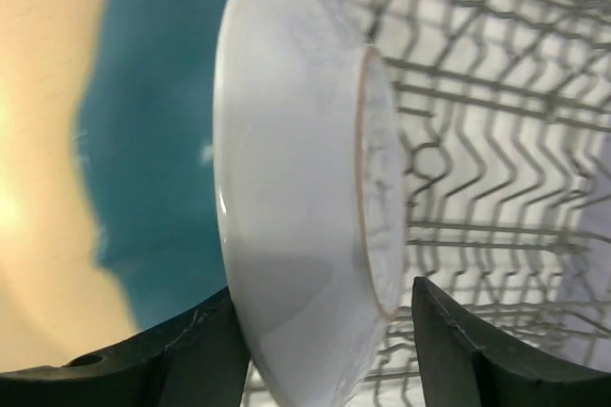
The left/right gap between the gripper fingers and the dish rack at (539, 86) measures 0.161 m to the right.
The Euclidean distance from the gripper fingertips to the plate at (309, 156) is 0.047 m.
The along-axis distance from the fingertips to the dish rack works out to 0.235 m.
